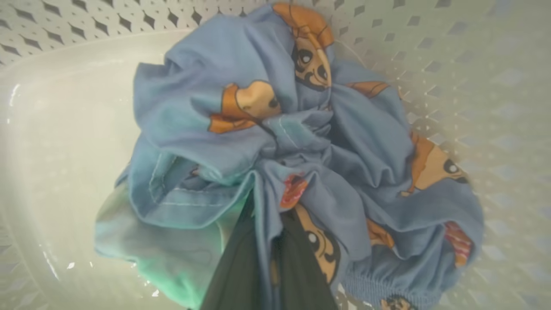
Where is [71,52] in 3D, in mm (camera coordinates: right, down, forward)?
(-108, -52, 108)

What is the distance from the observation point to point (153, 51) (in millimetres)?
117

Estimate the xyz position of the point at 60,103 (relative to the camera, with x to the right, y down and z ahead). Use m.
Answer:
(-0.127, -0.027, 0.121)

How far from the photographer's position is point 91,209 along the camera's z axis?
13.6cm

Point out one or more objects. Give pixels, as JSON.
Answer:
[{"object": "blue clothes", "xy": [326, 141]}]

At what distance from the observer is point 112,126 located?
0.424 feet

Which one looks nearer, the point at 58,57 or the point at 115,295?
the point at 58,57

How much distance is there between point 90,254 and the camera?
0.140 metres

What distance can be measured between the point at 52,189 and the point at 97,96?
0.222 ft

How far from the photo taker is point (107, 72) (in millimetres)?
120

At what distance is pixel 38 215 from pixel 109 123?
0.078 meters

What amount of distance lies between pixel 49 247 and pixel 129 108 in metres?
0.109

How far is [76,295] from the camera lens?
0.139m

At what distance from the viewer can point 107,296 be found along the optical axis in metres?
0.143

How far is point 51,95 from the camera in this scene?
118 mm

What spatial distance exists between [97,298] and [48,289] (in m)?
0.032
